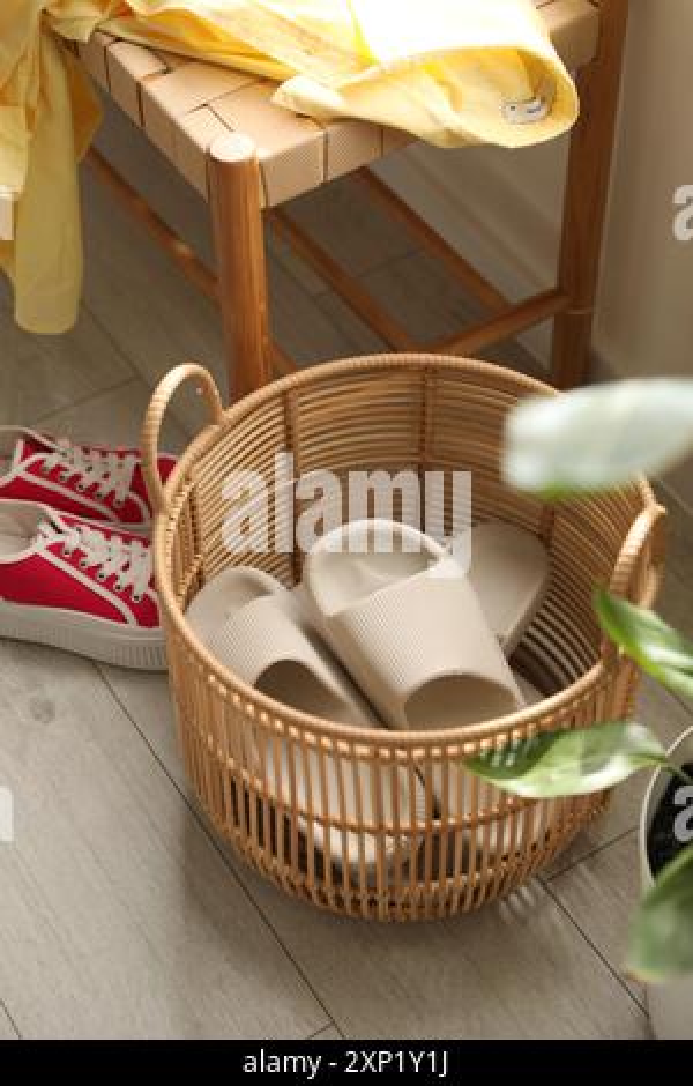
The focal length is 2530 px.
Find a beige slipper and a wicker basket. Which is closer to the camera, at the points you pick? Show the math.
Beige slipper: pixel (313, 689), depth: about 205.0 cm
Wicker basket: pixel (384, 759), depth: about 184.2 cm
Depths: 184.2 < 205.0
Closer: wicker basket
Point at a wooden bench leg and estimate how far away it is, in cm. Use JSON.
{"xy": [241, 262], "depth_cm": 200.5}
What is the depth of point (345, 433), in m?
2.136
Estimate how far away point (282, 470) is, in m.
2.126
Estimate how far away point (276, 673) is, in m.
2.058
